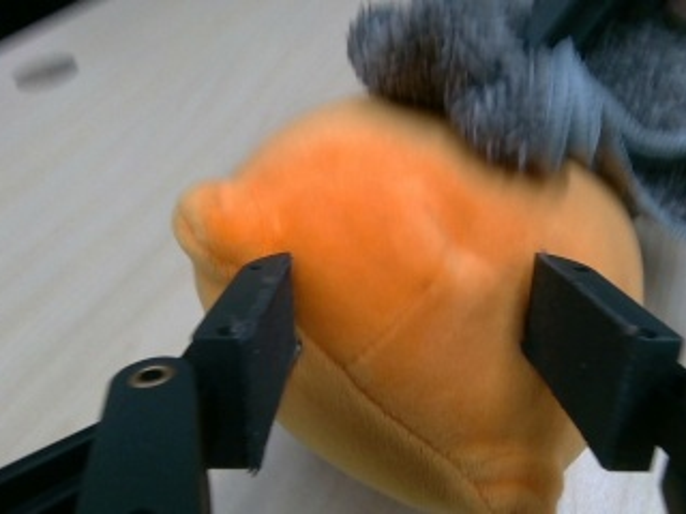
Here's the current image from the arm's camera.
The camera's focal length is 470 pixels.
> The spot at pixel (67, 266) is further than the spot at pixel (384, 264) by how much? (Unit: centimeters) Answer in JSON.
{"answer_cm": 14.1}
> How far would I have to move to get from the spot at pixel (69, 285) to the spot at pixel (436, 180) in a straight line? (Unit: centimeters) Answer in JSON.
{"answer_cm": 20.3}
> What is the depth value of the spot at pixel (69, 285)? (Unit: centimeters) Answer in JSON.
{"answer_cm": 23.5}
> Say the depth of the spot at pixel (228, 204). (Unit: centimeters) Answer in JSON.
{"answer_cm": 9.9}
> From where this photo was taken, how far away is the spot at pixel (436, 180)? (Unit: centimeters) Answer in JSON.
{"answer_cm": 11.1}
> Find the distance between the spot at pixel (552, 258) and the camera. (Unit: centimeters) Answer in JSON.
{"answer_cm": 9.1}
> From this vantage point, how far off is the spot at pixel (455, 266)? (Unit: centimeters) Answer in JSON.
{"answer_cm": 10.4}
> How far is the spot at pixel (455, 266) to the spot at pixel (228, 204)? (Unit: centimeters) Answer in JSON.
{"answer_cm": 5.2}
